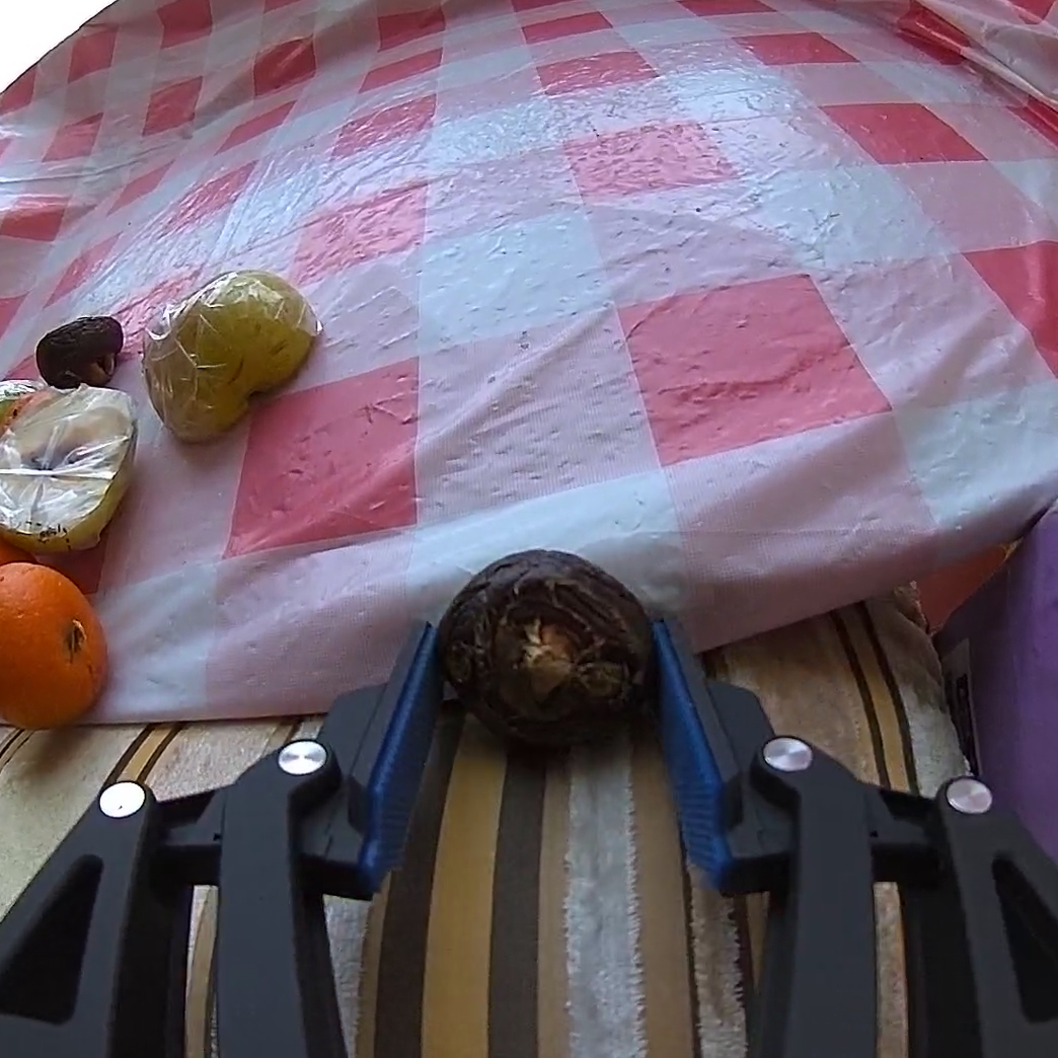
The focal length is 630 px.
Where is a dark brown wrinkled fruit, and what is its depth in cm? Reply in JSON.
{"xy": [541, 645], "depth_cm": 10.1}
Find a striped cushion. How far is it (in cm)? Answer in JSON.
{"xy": [541, 974], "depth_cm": 7.7}
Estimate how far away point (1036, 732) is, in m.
0.10
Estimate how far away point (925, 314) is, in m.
0.14
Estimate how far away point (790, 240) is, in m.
0.17
